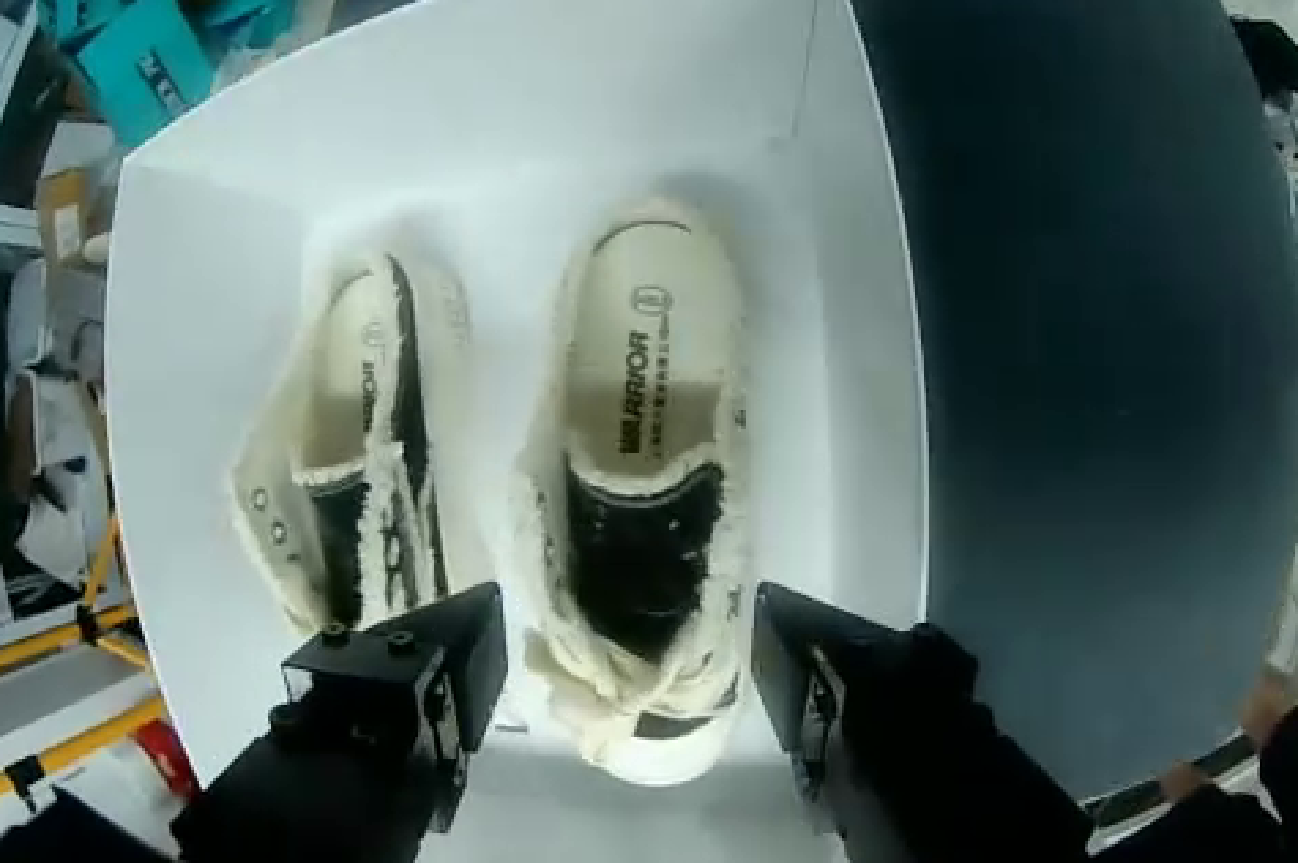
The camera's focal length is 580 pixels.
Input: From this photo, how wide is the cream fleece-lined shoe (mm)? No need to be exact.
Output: 78
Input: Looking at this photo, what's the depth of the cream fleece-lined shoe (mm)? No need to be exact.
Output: 188
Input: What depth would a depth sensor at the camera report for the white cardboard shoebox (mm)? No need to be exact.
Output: 185
